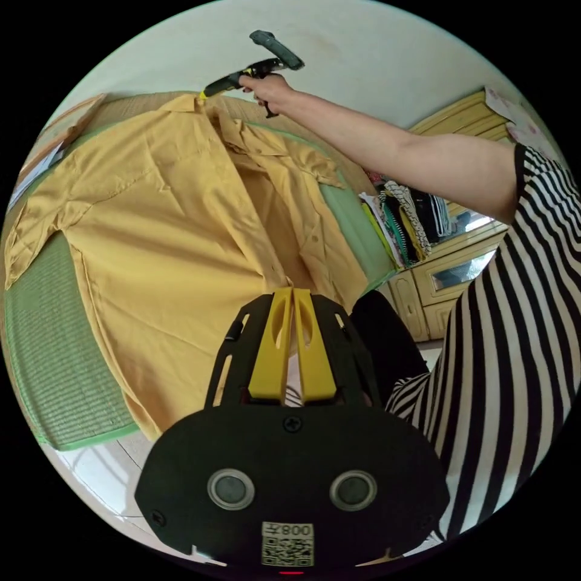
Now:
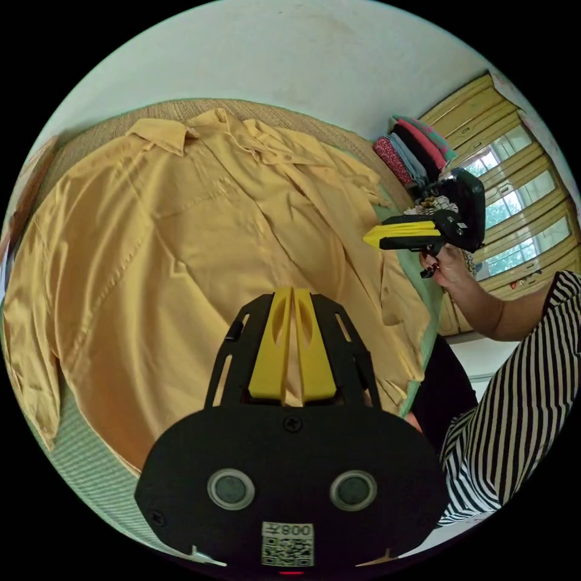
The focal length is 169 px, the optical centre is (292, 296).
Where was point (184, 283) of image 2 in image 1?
[164, 190]
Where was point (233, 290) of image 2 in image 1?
[189, 198]
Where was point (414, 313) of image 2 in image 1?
[344, 261]
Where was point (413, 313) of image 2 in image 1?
[342, 261]
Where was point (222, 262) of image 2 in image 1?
[188, 186]
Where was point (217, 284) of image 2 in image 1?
[181, 194]
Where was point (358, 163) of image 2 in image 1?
[321, 155]
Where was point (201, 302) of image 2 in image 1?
[169, 199]
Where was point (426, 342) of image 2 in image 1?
[360, 293]
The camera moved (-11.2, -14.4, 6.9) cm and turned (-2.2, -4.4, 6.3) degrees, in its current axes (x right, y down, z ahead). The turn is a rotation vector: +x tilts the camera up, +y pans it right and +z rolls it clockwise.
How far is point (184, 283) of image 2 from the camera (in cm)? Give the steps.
Same point in image 1: (164, 190)
Lens distortion: too large to triangulate
Estimated depth: about 13.6 cm
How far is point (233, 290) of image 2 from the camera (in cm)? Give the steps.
Same point in image 1: (189, 198)
Lens distortion: too large to triangulate
Estimated depth: about 15.8 cm
